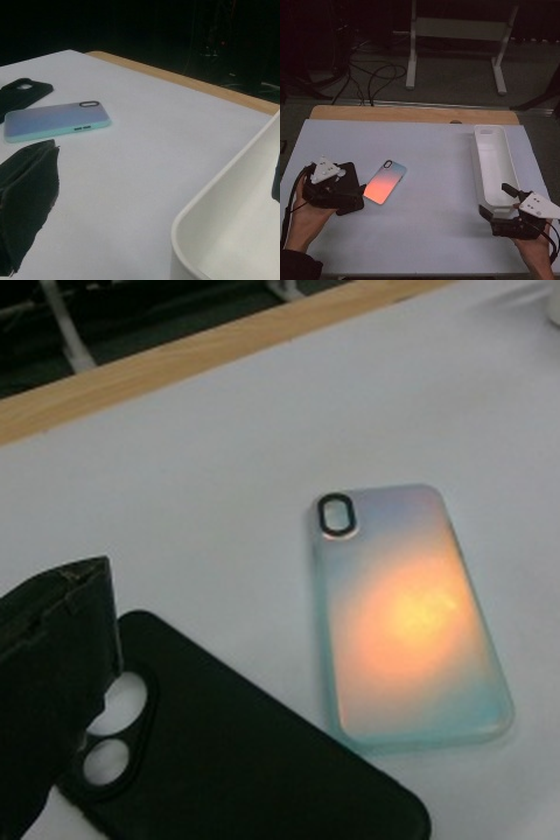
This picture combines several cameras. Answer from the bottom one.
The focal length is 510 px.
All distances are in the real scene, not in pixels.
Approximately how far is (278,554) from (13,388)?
1.58 meters

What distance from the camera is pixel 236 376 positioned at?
0.38 m

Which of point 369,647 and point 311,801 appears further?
point 369,647

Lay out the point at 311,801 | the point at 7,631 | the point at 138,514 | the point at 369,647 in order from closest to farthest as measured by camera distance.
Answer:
1. the point at 7,631
2. the point at 311,801
3. the point at 369,647
4. the point at 138,514

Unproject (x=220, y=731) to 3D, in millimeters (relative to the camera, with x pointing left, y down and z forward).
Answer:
(24, 69, 206)

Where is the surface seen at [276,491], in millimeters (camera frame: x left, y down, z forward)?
(2, -41, 300)

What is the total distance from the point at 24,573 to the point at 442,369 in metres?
0.31

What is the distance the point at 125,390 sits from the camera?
41.5 centimetres

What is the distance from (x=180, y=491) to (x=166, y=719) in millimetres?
144

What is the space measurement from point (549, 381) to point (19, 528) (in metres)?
0.36

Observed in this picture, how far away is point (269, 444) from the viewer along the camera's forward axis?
1.074ft

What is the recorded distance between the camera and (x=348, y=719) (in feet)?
0.69

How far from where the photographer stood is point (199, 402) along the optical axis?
363 millimetres

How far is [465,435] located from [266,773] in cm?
24.0

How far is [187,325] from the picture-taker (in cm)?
172.5

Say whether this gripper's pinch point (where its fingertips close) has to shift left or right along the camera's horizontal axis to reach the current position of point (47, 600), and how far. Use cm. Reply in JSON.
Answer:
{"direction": "left", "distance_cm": 5.0}

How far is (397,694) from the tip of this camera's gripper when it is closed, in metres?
0.12

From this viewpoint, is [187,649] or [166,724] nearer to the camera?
[166,724]

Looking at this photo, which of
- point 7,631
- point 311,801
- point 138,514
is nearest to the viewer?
point 7,631

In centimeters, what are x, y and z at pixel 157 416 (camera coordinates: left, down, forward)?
(8.4, -9.9, 35.6)

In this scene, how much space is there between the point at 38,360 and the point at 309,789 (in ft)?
5.87

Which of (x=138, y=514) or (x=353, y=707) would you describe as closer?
(x=353, y=707)

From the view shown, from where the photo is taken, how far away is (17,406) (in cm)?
41.2

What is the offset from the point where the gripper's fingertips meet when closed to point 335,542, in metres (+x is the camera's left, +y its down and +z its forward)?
(-0.011, -0.016, 0.158)

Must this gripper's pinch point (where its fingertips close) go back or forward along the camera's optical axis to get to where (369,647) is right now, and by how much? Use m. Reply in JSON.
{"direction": "forward", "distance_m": 0.119}

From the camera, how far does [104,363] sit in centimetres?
160.8

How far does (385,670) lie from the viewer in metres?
0.22
